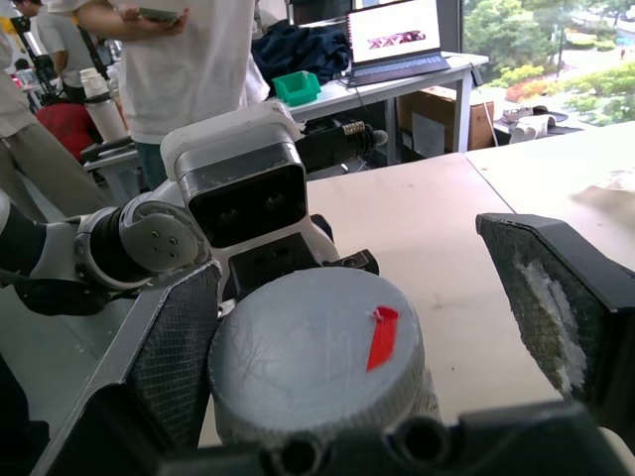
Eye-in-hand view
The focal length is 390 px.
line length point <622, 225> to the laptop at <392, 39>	1.160 m
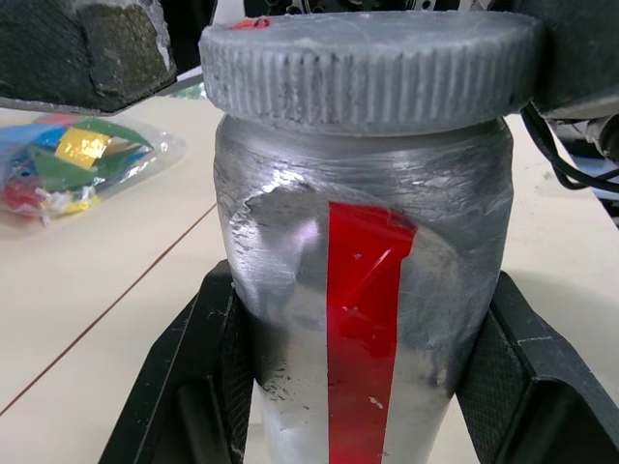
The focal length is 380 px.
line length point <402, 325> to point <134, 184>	0.390 m
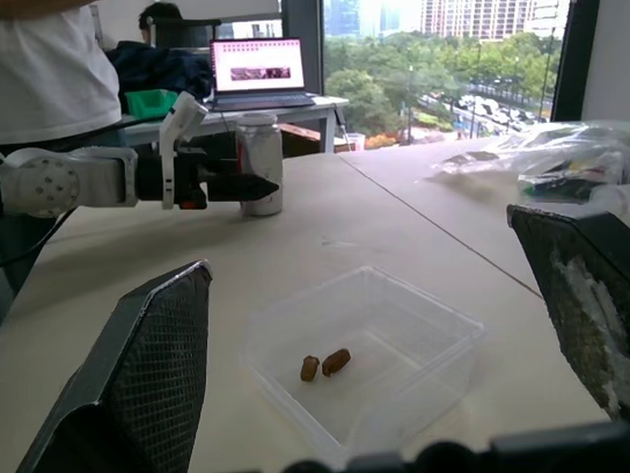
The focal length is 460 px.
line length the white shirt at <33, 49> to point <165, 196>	0.613 m
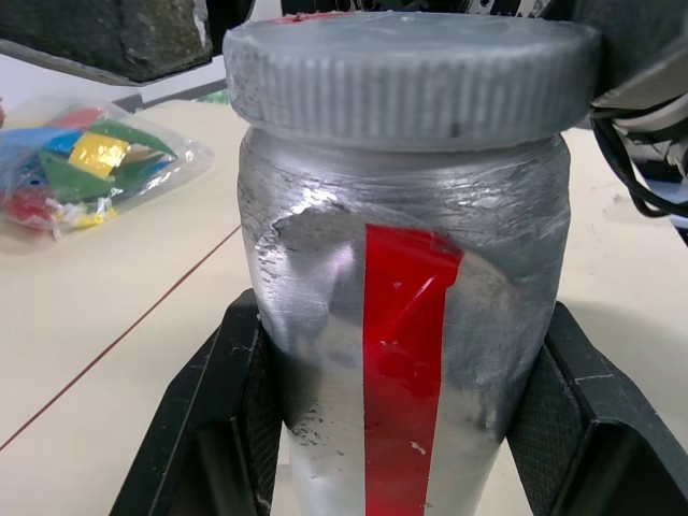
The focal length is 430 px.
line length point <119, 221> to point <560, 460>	0.380 m
